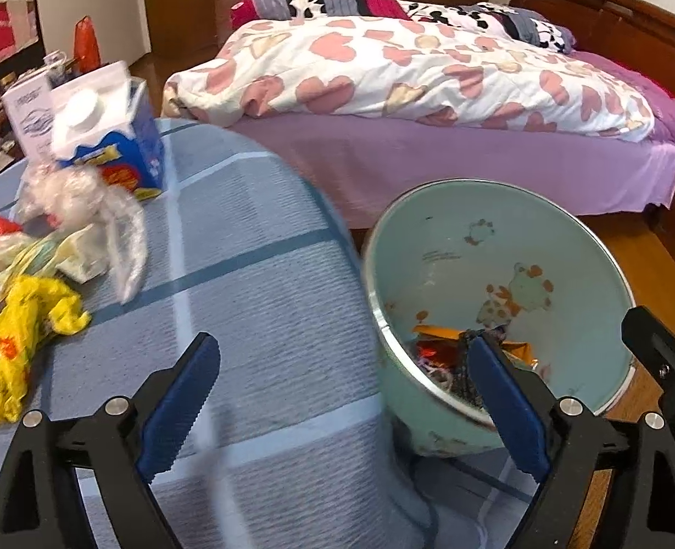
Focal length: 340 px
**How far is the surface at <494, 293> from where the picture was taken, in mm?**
353 mm

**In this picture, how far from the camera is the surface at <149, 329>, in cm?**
16.7 cm

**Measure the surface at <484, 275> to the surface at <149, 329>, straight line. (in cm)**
31.9 cm

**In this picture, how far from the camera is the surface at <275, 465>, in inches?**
4.9 in

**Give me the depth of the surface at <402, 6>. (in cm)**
119.4 cm

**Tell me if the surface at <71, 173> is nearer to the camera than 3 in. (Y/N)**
N

